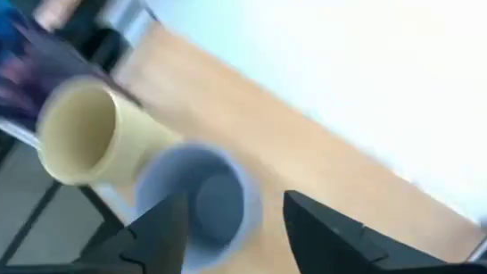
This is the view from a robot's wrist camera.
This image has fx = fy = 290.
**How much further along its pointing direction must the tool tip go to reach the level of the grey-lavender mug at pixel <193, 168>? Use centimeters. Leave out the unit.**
13.6

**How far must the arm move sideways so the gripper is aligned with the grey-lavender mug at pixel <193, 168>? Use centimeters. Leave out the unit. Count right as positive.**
-3.0

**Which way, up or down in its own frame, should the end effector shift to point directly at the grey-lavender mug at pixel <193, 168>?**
down

